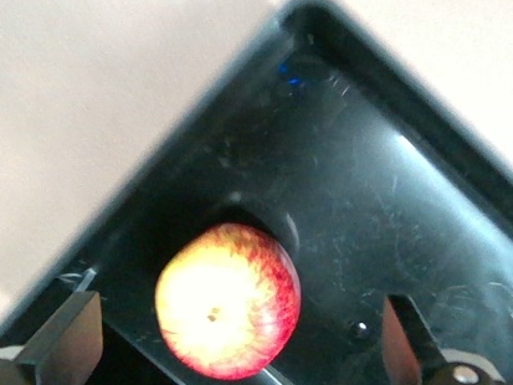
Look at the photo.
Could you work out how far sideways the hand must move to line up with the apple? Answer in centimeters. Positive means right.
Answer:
-1.1
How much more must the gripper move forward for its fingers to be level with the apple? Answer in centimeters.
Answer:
5.9
